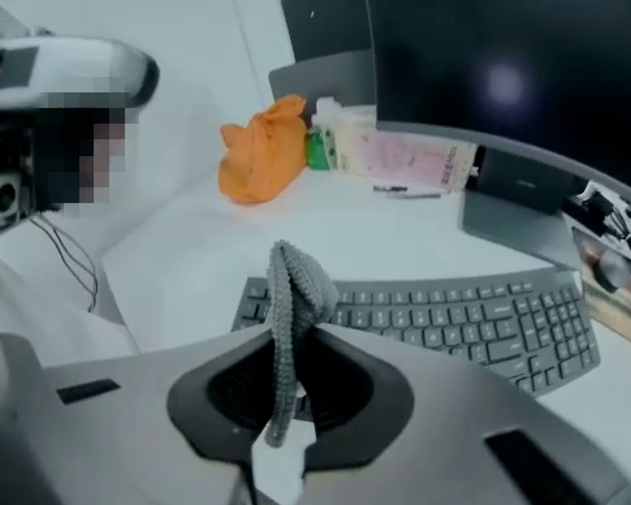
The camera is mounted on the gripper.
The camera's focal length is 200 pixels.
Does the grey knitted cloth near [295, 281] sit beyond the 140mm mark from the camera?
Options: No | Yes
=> No
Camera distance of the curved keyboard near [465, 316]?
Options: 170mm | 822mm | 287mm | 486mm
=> 170mm
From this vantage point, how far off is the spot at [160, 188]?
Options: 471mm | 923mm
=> 471mm
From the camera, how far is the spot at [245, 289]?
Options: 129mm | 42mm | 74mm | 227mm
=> 227mm
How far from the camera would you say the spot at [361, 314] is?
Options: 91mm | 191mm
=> 191mm
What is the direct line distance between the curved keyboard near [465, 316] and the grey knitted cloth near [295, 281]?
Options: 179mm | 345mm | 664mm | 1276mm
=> 179mm
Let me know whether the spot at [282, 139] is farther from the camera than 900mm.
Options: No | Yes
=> No
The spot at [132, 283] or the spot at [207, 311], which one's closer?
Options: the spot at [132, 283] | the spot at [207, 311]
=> the spot at [207, 311]
